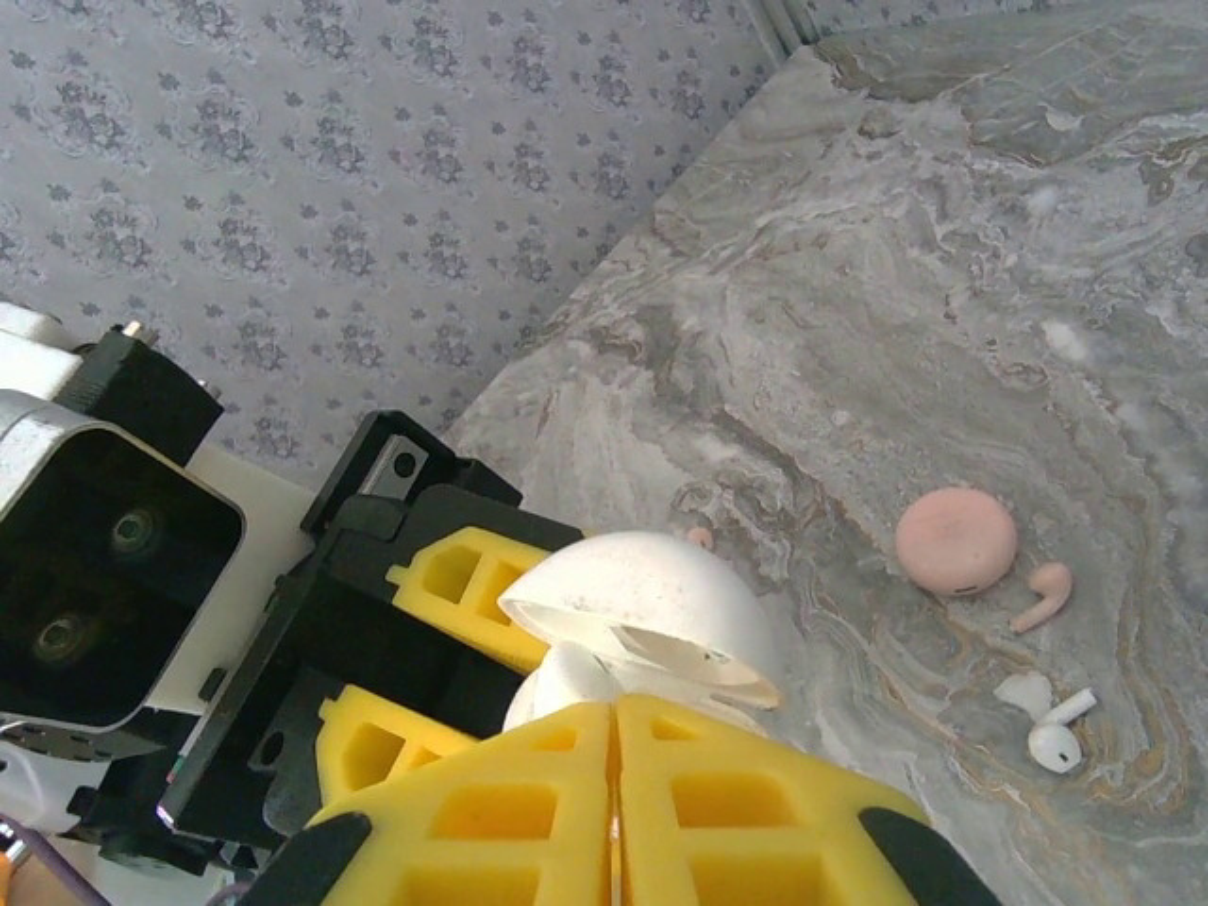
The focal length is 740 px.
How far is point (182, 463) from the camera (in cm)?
13.3
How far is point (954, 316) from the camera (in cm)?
41.0
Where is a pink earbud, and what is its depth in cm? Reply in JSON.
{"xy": [1054, 587], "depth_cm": 28.8}
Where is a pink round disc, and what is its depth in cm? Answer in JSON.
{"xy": [957, 542], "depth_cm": 31.1}
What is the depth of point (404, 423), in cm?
17.6
